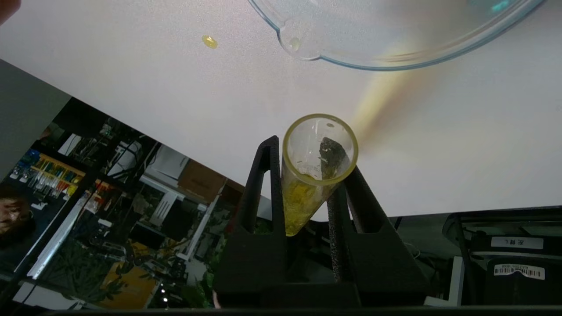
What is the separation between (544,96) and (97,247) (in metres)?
2.77

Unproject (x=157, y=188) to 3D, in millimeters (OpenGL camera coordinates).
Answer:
(-1111, -306, -2607)

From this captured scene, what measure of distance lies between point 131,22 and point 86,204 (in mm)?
2032

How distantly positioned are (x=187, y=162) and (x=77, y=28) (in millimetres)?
2397

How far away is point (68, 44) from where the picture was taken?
0.28m

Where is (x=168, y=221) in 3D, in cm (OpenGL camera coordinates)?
(-102.4, -61.6, -263.2)

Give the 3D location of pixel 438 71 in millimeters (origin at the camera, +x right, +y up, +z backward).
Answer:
(81, 43, -141)

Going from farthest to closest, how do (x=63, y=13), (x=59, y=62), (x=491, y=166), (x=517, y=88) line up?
(x=59, y=62) > (x=63, y=13) > (x=491, y=166) > (x=517, y=88)

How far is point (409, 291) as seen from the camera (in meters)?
0.07

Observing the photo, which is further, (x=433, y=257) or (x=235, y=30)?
(x=433, y=257)

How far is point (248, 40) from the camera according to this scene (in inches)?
6.92

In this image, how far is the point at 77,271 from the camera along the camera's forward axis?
2757mm

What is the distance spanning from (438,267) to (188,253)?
8.056ft

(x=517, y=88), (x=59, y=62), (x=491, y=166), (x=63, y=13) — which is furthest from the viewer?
(x=59, y=62)

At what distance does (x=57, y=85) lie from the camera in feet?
1.30

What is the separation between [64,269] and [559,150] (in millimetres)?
3565

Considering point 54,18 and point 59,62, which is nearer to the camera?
point 54,18

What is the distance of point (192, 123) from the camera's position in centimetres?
32.5

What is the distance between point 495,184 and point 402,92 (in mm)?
110

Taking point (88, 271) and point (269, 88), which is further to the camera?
point (88, 271)

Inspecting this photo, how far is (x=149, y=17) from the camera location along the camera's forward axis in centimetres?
19.5

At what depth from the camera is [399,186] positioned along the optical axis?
0.862 ft

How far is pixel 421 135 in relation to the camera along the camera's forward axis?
18.8cm
